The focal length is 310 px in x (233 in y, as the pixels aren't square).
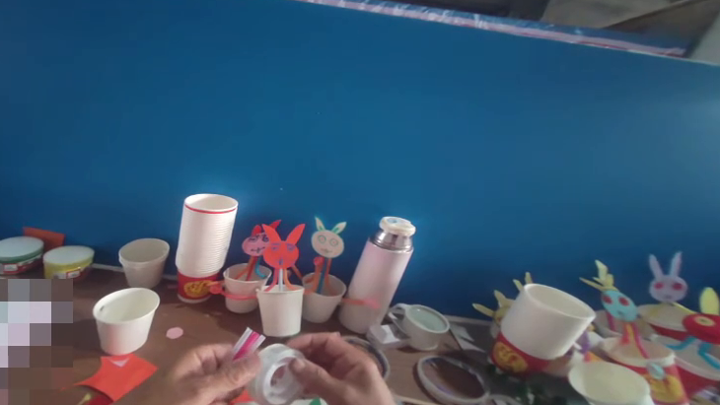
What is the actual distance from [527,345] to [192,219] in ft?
1.636

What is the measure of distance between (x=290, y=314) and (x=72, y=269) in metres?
0.352

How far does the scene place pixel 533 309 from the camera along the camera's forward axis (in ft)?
1.593

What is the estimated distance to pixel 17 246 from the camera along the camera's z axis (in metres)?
0.407

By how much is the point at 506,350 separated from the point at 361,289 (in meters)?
0.218

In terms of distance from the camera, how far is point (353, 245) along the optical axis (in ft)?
1.958

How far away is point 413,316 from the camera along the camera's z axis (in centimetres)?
53.7

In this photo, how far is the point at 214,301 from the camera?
48.7 cm

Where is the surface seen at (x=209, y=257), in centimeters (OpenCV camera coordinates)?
(-22.1, 10.8, 43.2)

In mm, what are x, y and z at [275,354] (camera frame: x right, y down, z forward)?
(-78, 178, 287)

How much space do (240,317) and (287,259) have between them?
0.141 metres

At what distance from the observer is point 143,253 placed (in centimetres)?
42.9

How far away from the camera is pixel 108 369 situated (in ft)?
1.100

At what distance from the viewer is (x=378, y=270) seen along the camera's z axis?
471mm

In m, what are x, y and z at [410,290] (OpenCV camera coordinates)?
(0.082, 0.211, 0.631)

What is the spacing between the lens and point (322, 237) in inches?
19.64

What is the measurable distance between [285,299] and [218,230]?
15.8cm
